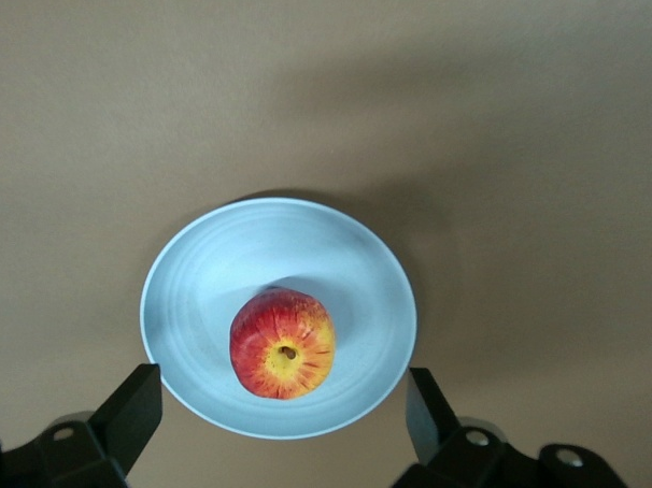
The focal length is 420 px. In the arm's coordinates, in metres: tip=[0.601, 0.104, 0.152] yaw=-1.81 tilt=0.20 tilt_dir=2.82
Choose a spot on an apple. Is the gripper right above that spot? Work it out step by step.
Apple: pixel (282, 347)
Going straight down, the gripper lands at: (299, 262)
Gap right in the picture ≈ -0.010 m
Gap up in the picture ≈ -0.039 m
Picture right, in the arm's axes = (cos(yaw), sin(yaw)) = (cos(-1.81), sin(-1.81)) = (-0.237, -0.972)
Picture up, in the arm's axes = (-sin(yaw), cos(yaw)) = (0.972, -0.237)
Move = gap right × picture right + gap up × picture up = -0.010 × (-0.237, -0.972) + (-0.039) × (0.972, -0.237) = (-0.036, 0.019) m
Goal = tip + move = (0.601, 0.104) + (-0.036, 0.019) = (0.565, 0.123) m
Length of the move = √((-0.036)² + 0.019²) = 0.041 m
Lined up (within 0.02 m)? 0.041 ≥ 0.02, so no
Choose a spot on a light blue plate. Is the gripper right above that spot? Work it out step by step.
Light blue plate: pixel (254, 245)
Going straight down, the gripper lands at: (299, 262)
Gap right in the picture ≈ -0.032 m
Gap up in the picture ≈ 0.014 m
Picture right, in the arm's axes = (cos(yaw), sin(yaw)) = (cos(-1.81), sin(-1.81)) = (-0.237, -0.972)
Picture up, in the arm's axes = (-sin(yaw), cos(yaw)) = (0.972, -0.237)
Move = gap right × picture right + gap up × picture up = -0.032 × (-0.237, -0.972) + 0.014 × (0.972, -0.237) = (0.021, 0.028) m
Goal = tip + move = (0.601, 0.104) + (0.021, 0.028) = (0.622, 0.132) m
Length of the move = √(0.021² + 0.028²) = 0.035 m
Lined up (within 0.02 m)? 0.035 ≥ 0.02, so no
